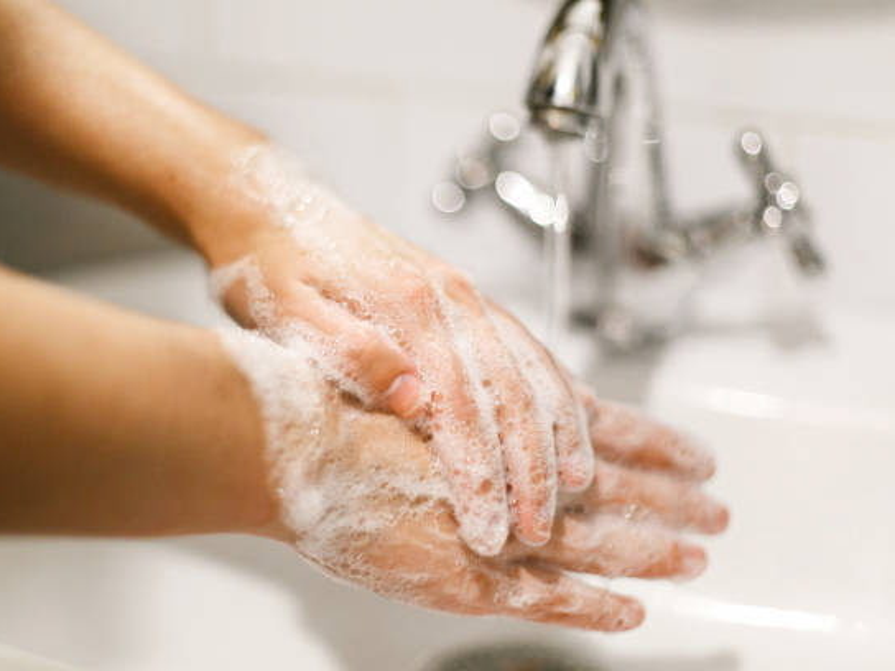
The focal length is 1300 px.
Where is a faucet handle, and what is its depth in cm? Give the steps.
Position in the image: (779, 203)
Edges: (742, 130), (815, 273)
Size in pixels = sqrt((815 - 742)^2 + (273 - 130)^2) = 161 px
True size: about 6.5 cm
Depth = focal length * true size / size in pixels = 1300 * 6.5 / 161 = 52.5 cm
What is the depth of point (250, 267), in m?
0.48
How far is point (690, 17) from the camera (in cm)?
57.3
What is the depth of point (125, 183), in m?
0.49
